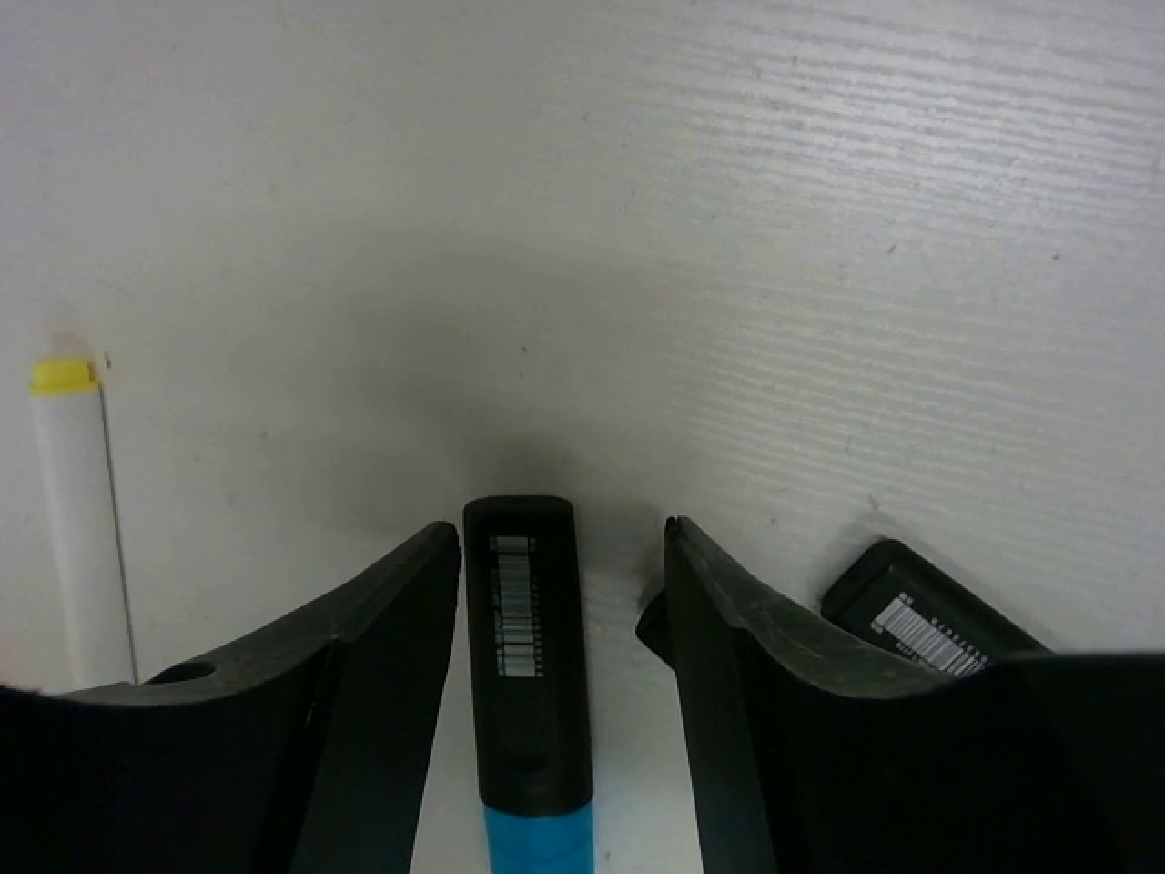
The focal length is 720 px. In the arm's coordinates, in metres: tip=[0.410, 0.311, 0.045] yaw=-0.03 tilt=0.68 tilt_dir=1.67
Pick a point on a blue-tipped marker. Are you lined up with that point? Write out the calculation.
Blue-tipped marker: at (525, 700)
Spot straight below the gripper: (561, 534)
Gap right in the image ≈ -0.008 m
Gap up in the image ≈ -0.037 m
Image right, in the arm's axes = (cos(yaw), sin(yaw)) = (cos(-0.03), sin(-0.03)) = (1.000, -0.030)
Image up, in the arm's axes = (-sin(yaw), cos(yaw)) = (0.030, 1.000)
Move = gap right * image right + gap up * image up = -0.008 * (1.000, -0.030) + (-0.037) * (0.030, 1.000) = (-0.009, -0.037) m
Goal = tip + move = (0.410, 0.311) + (-0.009, -0.037) = (0.401, 0.274) m
Length of the move = sqrt((-0.009)^2 + (-0.037)^2) = 0.038 m
Lined up (within 0.02 m)? 0.038 >= 0.02, so no
